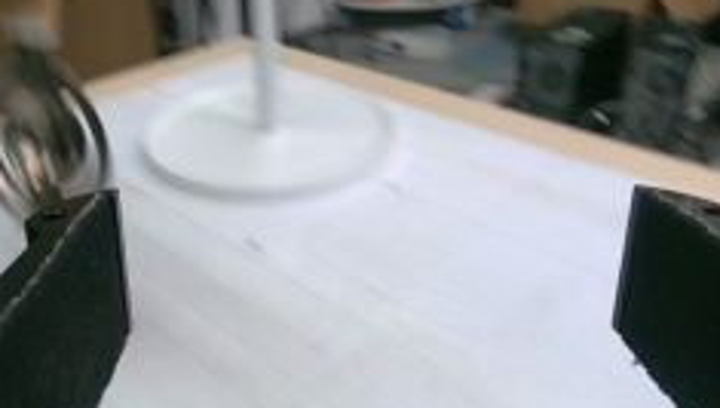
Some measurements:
**I'd like the distance from the camera to point (x=298, y=124).
(A) 0.562 meters (B) 0.296 meters**
(A) 0.562 meters

**I'd like the distance from the camera to point (x=81, y=280).
(A) 0.370 meters (B) 0.082 meters (C) 0.174 meters**
(B) 0.082 meters

**I'd like the distance from the camera to point (x=718, y=314).
(A) 0.018 meters (B) 0.085 meters (C) 0.039 meters (D) 0.185 meters**
(B) 0.085 meters

